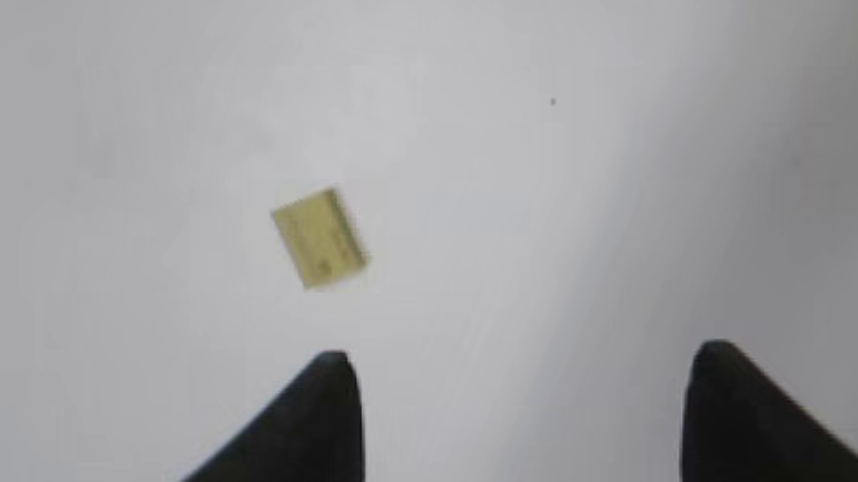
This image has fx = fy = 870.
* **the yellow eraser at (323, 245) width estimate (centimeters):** 2.4
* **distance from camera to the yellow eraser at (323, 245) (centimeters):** 31.2
